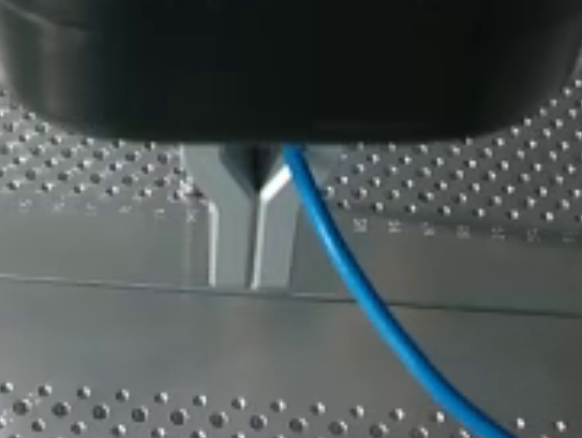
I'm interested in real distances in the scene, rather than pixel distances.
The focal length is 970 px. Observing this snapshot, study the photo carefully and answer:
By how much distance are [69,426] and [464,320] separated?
0.220 m

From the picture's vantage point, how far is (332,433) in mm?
492

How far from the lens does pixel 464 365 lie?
52.8cm

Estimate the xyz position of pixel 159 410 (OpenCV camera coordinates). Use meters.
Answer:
(-0.066, 0.097, 0.488)

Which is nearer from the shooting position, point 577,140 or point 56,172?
point 56,172

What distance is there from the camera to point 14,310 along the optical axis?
1.698ft

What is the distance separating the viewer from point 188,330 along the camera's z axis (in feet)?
1.713

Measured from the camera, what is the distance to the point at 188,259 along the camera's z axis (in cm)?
55.3

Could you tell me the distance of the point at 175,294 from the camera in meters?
0.536

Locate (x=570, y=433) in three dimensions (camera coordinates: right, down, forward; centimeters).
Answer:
(13.8, 10.7, 50.9)

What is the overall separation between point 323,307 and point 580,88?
0.262 meters

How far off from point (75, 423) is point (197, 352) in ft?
0.245

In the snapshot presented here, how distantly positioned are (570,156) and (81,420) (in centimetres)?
34.9

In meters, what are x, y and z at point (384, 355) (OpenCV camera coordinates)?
(0.049, 0.072, 0.526)

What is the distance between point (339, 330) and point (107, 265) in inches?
5.26

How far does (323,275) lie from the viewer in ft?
1.823

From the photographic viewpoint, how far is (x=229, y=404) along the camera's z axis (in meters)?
0.496

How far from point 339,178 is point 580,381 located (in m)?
0.179

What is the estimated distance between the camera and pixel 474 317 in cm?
54.8
